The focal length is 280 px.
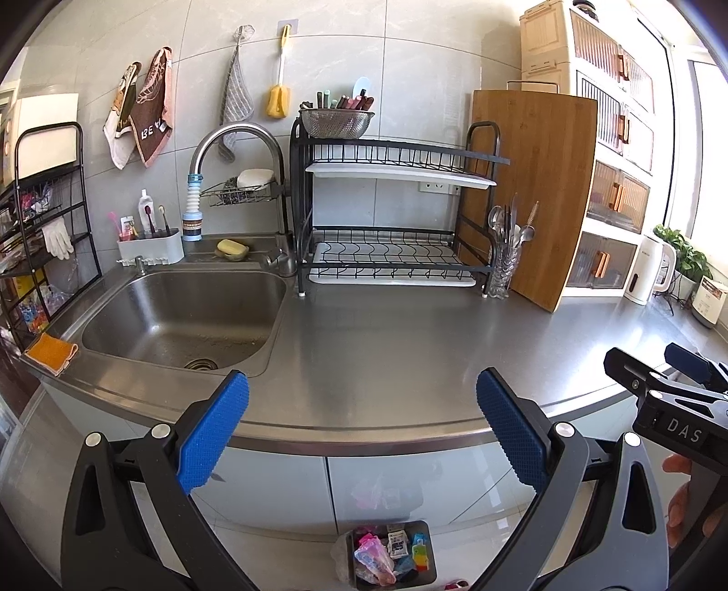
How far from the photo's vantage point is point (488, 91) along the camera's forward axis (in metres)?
0.51

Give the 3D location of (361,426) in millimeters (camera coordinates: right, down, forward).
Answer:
(-4, 156, 300)

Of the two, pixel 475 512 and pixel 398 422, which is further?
pixel 475 512

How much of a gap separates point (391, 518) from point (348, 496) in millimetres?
232

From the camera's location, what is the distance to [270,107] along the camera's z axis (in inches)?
21.21

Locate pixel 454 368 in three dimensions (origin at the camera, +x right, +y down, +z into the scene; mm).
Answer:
(133, 112, 390)

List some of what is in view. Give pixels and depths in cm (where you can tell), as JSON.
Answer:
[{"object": "black dish rack", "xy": [394, 266], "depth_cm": 52.5}, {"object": "steel tabletop", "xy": [391, 346], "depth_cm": 43.1}, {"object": "sink", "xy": [182, 314], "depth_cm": 72.3}, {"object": "orange cloth", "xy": [51, 353]}]

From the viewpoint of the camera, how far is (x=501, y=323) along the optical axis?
0.50m

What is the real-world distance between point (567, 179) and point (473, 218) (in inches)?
10.77

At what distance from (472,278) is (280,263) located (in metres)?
0.44

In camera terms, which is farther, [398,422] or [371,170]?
[371,170]

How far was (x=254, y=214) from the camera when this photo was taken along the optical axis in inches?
28.15

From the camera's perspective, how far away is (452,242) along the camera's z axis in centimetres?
76.2

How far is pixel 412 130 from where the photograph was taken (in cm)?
62.6

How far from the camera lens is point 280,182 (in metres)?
0.56

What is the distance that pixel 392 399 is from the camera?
1.110 feet

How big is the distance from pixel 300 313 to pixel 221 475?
349 millimetres

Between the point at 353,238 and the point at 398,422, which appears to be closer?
the point at 398,422
